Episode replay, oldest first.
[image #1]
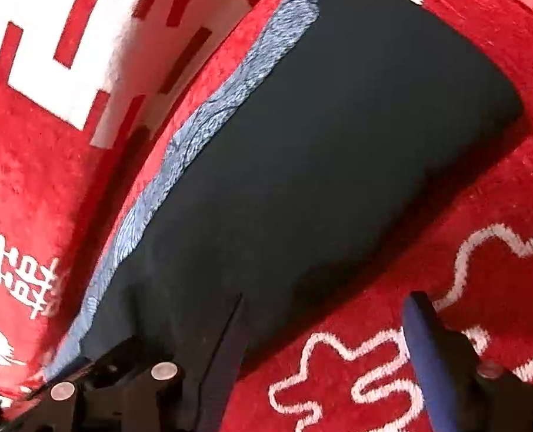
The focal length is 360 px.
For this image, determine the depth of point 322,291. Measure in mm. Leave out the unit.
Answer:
154
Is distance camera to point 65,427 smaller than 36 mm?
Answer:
No.
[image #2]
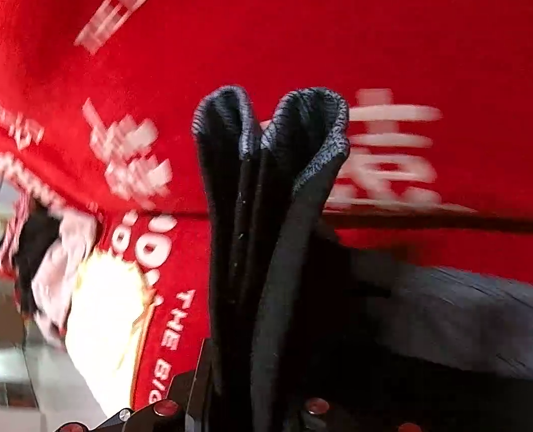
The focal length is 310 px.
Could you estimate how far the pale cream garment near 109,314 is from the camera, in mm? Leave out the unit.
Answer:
588
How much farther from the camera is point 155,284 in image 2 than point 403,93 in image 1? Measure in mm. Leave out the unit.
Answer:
381
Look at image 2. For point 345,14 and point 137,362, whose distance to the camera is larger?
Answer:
point 137,362
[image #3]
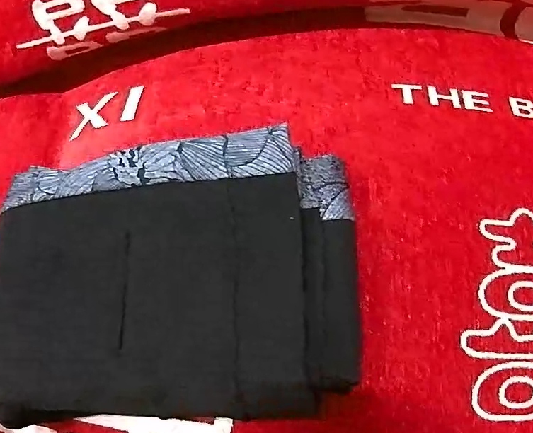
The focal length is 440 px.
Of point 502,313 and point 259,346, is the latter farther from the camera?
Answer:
No.
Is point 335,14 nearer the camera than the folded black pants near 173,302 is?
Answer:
No.
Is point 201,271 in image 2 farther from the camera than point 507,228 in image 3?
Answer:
Yes.
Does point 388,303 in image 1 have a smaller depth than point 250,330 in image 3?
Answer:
Yes.
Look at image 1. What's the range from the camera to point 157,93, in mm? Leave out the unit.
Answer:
297
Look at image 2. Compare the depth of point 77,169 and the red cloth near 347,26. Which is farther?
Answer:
point 77,169
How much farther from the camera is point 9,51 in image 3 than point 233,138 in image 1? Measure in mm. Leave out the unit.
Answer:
215
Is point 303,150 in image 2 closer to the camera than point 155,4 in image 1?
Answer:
Yes.
